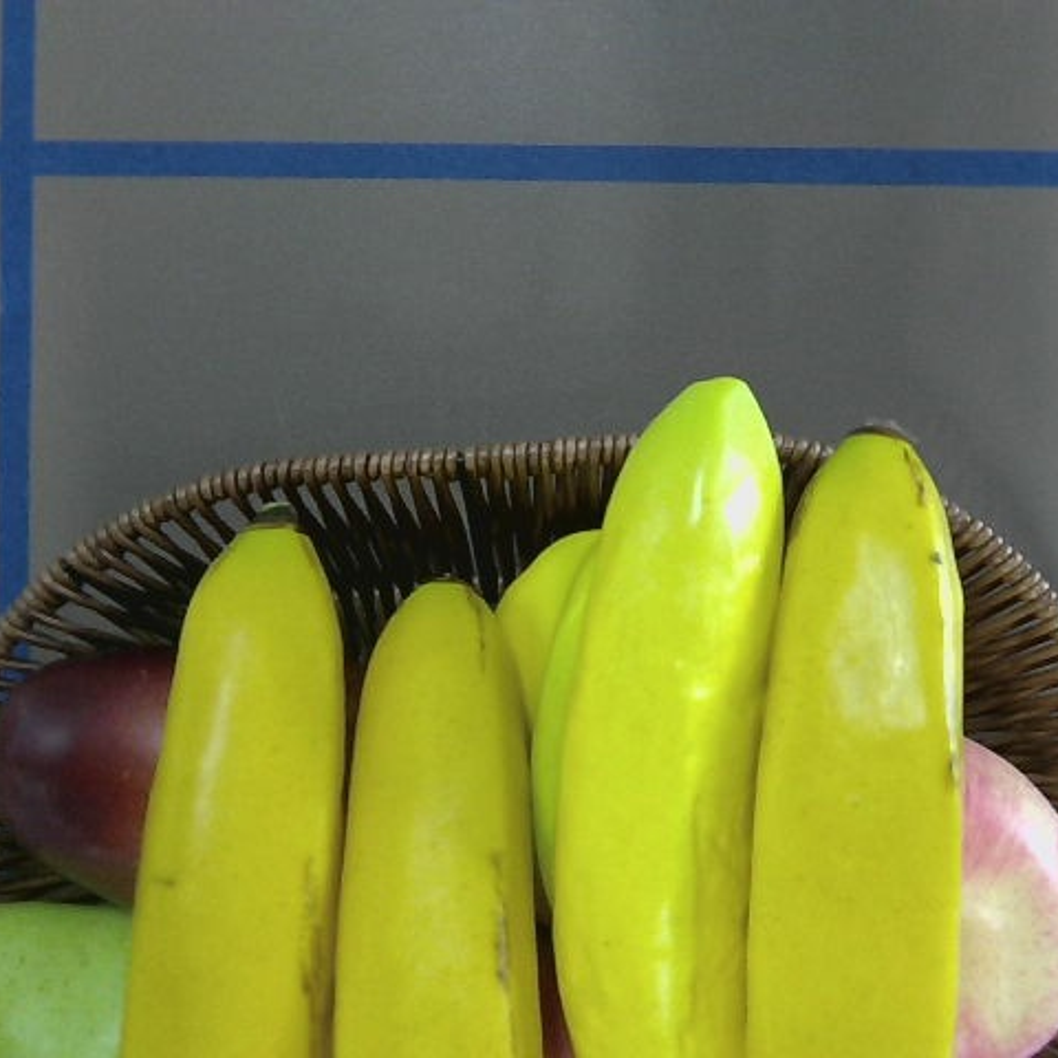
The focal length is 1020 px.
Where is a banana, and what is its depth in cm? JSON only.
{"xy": [858, 827], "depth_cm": 18.5}
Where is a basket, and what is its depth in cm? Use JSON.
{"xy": [397, 519], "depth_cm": 26.7}
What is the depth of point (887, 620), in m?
0.20
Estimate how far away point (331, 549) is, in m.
0.28
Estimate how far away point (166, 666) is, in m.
0.25
